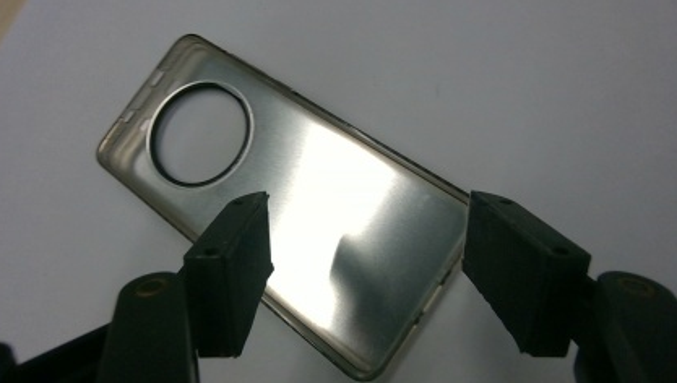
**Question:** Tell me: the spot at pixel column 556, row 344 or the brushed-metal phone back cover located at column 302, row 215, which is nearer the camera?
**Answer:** the spot at pixel column 556, row 344

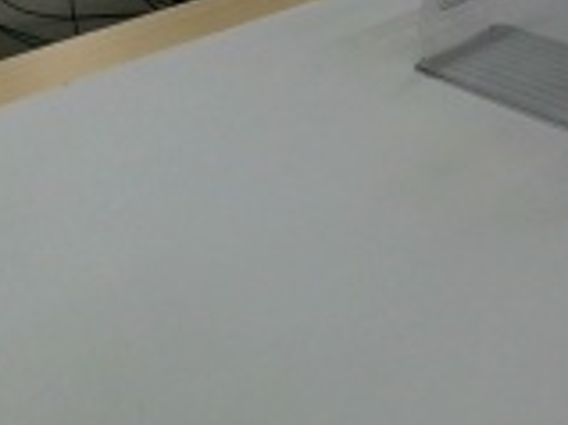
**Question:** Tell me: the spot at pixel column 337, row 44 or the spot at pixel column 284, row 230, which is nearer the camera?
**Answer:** the spot at pixel column 284, row 230

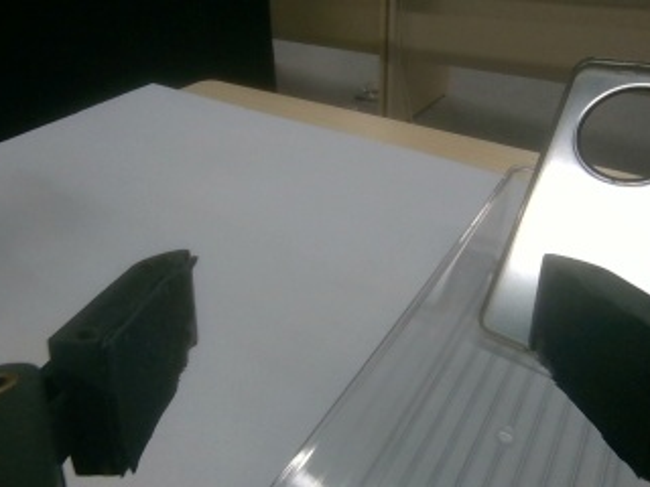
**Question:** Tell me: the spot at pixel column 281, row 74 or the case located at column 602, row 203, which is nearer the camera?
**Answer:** the case located at column 602, row 203

